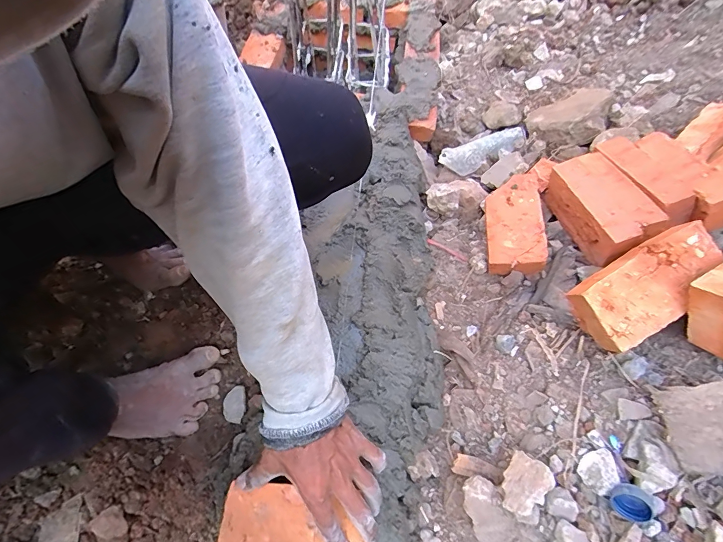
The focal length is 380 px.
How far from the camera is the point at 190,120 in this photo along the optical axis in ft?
0.76

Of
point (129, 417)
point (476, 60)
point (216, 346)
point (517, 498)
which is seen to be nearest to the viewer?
point (517, 498)

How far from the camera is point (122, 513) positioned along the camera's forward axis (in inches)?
18.00

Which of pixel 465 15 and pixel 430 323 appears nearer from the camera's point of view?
pixel 430 323

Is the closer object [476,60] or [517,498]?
[517,498]

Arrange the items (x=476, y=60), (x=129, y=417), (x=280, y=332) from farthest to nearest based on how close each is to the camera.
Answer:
(x=476, y=60)
(x=129, y=417)
(x=280, y=332)

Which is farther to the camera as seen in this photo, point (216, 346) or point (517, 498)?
point (216, 346)

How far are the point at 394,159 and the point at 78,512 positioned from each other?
658mm

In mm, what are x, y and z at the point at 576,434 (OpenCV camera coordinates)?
(226, 172, 402)

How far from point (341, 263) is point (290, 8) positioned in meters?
0.66

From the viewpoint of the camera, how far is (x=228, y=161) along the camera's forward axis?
0.827ft

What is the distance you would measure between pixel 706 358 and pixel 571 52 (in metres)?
0.70

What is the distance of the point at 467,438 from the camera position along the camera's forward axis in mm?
481

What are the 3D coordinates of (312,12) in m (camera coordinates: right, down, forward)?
(-0.118, -0.621, 0.917)

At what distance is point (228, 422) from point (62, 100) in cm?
42.9

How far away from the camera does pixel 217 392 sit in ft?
1.77

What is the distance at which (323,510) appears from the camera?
35.5 cm

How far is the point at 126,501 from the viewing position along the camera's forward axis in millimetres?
462

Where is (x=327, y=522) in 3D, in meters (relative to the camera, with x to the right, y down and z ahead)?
(-0.032, 0.235, 0.356)

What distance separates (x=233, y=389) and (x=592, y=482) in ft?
1.40

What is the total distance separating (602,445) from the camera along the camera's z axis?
382 millimetres

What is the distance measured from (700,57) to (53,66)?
107.8 cm

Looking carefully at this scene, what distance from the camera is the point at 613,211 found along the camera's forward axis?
500mm
